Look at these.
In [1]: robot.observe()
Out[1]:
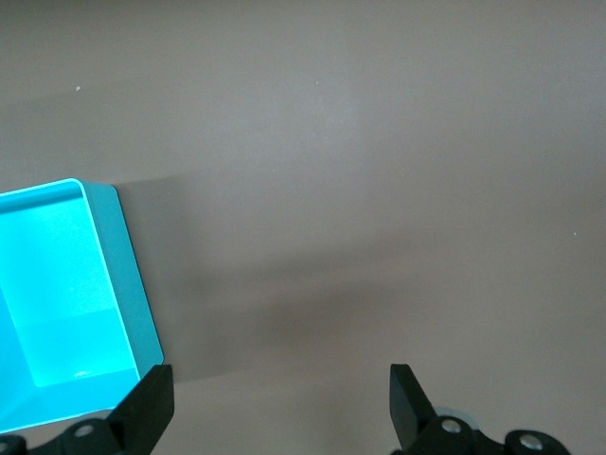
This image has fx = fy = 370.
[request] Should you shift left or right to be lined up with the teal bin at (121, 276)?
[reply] left
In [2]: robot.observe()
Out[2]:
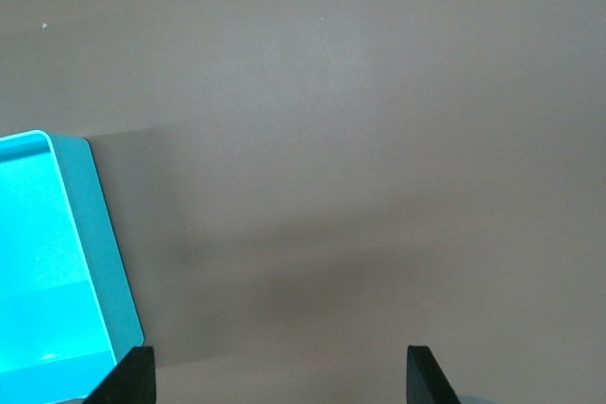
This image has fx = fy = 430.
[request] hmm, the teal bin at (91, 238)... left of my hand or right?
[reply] left
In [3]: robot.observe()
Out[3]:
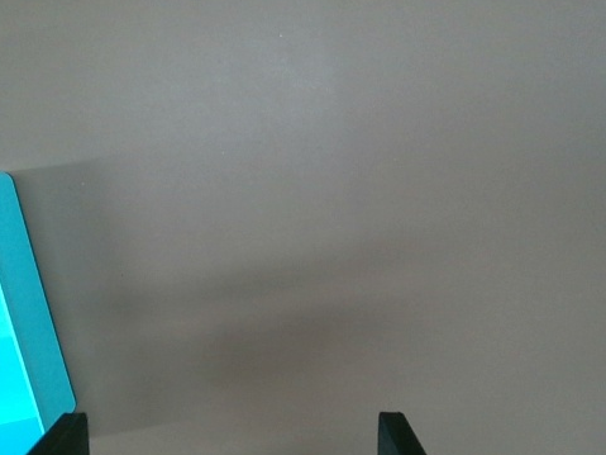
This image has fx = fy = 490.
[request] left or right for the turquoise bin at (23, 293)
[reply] left
